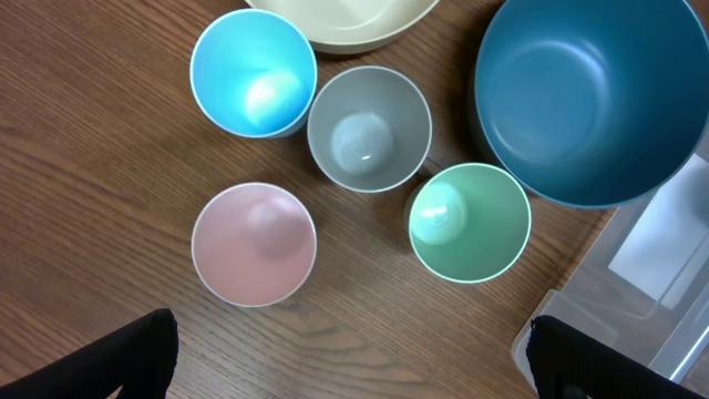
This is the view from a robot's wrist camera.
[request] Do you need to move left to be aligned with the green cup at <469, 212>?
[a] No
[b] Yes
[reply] a
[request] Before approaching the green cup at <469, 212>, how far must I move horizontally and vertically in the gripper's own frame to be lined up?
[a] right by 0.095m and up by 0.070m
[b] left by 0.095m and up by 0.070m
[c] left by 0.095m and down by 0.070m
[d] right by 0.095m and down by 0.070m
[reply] d
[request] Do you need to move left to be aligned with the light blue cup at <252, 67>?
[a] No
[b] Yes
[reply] b
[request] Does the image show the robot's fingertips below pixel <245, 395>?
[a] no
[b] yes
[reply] a
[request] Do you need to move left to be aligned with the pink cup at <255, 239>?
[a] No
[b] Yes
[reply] b
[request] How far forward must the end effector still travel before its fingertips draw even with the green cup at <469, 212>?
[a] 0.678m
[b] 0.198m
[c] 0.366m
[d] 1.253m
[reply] b
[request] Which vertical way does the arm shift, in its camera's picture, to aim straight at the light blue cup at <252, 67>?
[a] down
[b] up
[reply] b
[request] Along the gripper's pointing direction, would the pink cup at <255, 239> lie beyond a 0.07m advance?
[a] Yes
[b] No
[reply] a
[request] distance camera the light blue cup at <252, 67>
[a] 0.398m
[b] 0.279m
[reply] b
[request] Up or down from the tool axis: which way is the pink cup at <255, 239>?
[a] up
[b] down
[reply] b
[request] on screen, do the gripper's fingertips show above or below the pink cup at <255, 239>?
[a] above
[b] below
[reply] b
